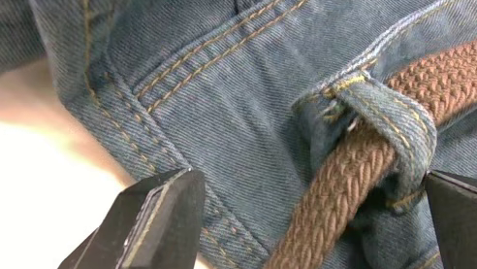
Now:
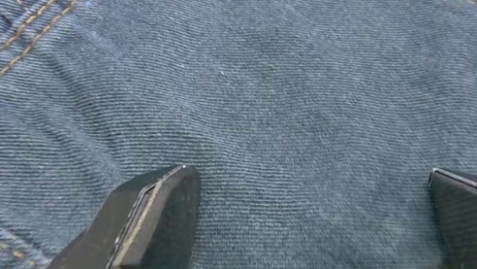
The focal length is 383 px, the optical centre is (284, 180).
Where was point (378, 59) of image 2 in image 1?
out of view
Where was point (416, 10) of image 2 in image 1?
out of view
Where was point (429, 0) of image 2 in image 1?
out of view
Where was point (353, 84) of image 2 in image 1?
out of view
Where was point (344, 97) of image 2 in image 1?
out of view
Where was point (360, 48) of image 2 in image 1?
out of view
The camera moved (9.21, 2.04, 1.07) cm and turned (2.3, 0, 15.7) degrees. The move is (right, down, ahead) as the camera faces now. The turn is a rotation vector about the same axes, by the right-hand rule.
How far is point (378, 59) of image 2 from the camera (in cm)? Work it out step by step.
Same point in image 1: out of view, so can't triangulate
Depth ≈ 11.6 cm
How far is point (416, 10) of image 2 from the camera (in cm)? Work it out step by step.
Same point in image 1: out of view, so can't triangulate
Depth ≈ 12.3 cm
